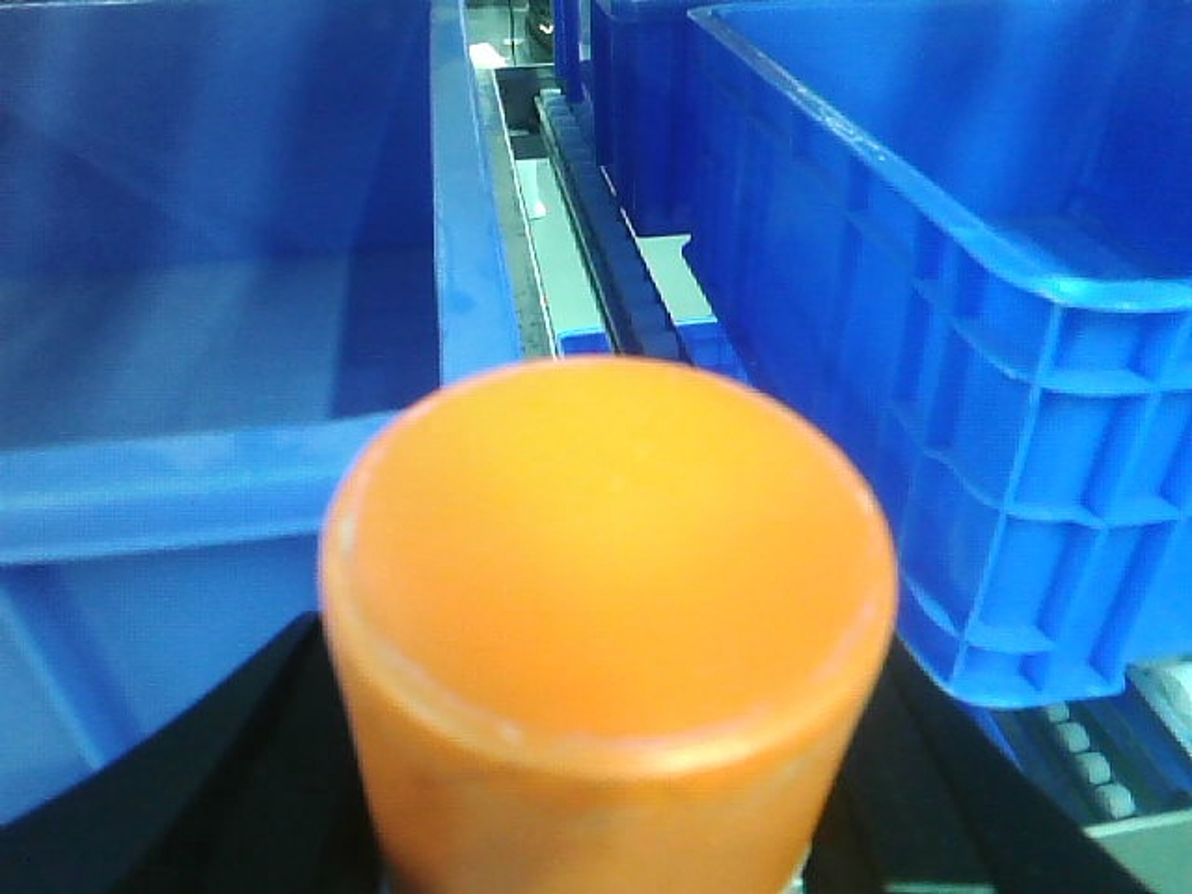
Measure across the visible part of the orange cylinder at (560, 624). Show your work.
Real size: about 4.5 cm
Edge pixels: (325, 624), (893, 624)
Apparent size = 893 - 325 = 568 px
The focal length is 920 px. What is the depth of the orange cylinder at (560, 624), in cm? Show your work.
Distance from the camera = focal length * real size / apparent size = 920 * 4.5 / 568 = 7.3 cm
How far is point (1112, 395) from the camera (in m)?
0.254
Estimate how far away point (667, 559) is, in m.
0.076
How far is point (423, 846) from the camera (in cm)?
7.5
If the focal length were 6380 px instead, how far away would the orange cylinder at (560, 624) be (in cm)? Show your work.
Distance from the camera = focal length * real size / apparent size = 6380 * 4.5 / 568 = 50.5 cm
